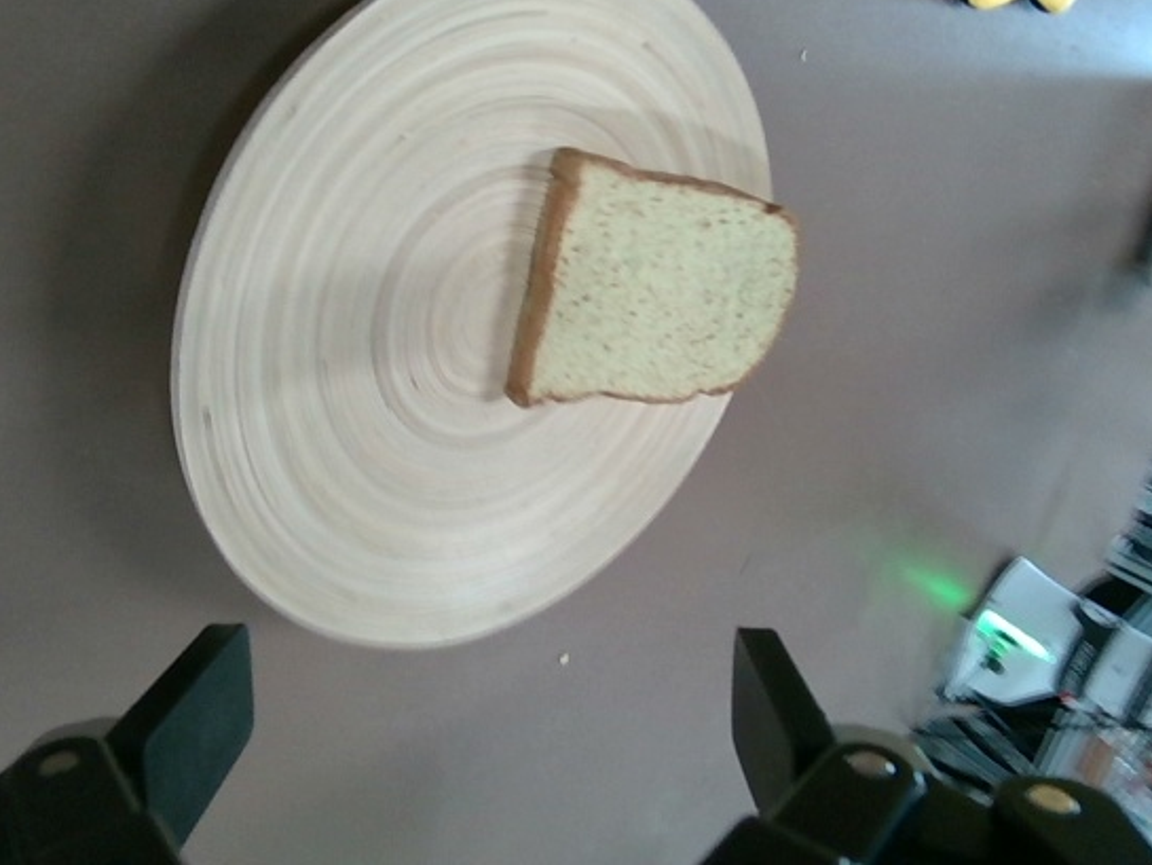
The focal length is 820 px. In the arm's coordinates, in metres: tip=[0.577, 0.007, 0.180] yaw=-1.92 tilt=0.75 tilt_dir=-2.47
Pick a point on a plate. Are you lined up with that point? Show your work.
Plate: at (375, 489)
Where the gripper would land if lowered straight down: (221, 400)
Error right in the image: about 0.058 m
Error up in the image: about -0.071 m
Image right, in the arm's axes = (cos(yaw), sin(yaw)) = (cos(-1.92), sin(-1.92)) = (-0.342, -0.940)
Image up, in the arm's axes = (-sin(yaw), cos(yaw)) = (0.940, -0.342)
Move = error right * image right + error up * image up = 0.058 * (-0.342, -0.940) + (-0.071) * (0.940, -0.342) = (-0.087, -0.030) m
New position = tip + move = (0.577, 0.007) + (-0.087, -0.030) = (0.490, -0.023) m
Distance to move = sqrt((-0.087)^2 + (-0.030)^2) = 0.092 m
Lined up (within 0.02 m)? 0.092 >= 0.02, so no
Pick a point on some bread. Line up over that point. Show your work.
Bread: at (660, 282)
Where the gripper would land if lowered straight down: (221, 400)
Error right in the image: about 0.202 m
Error up in the image: about -0.006 m, ignoring height (the point only appears above the landing spot because of the viewpoint)
Image right, in the arm's axes = (cos(yaw), sin(yaw)) = (cos(-1.92), sin(-1.92)) = (-0.342, -0.940)
Image up, in the arm's axes = (-sin(yaw), cos(yaw)) = (0.940, -0.342)
Move = error right * image right + error up * image up = 0.202 * (-0.342, -0.940) + (-0.006) * (0.940, -0.342) = (-0.075, -0.188) m
New position = tip + move = (0.577, 0.007) + (-0.075, -0.188) = (0.502, -0.181) m
Distance to move = sqrt((-0.075)^2 + (-0.188)^2) = 0.202 m
Lined up to begin with (within 0.02 m)? 0.202 >= 0.02, so no
